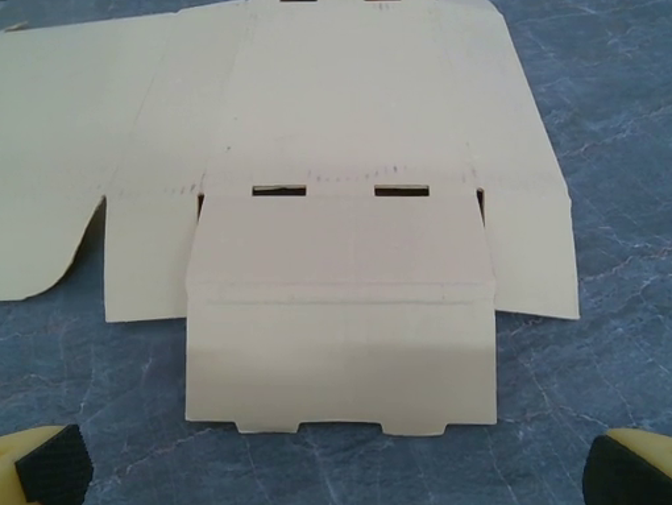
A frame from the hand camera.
1. From the viewpoint of this shot, is the spot at column 74, row 45 under 38 centimetres away? Reply YES or NO.
YES.
2. Tell which is farther away: the spot at column 7, row 491 or the spot at column 627, row 426.
The spot at column 627, row 426.
3. Measure the spot at column 618, row 91 to the spot at column 74, row 45, straight line. Write numbers in words.
Twenty-nine centimetres.
4. If you measured from the camera, would the spot at column 46, row 161 or the spot at column 618, row 91 be closer?
The spot at column 46, row 161.
5. which one closer to camera, the spot at column 194, row 133 or the spot at column 414, row 243?
The spot at column 414, row 243.
6. Next, the distance between the spot at column 627, row 426 and the spot at column 46, row 161. Write numbers in words.
Twenty-four centimetres.
7. how far between the spot at column 7, row 491 and the spot at column 194, row 133
Write numbers in words.
Seventeen centimetres.
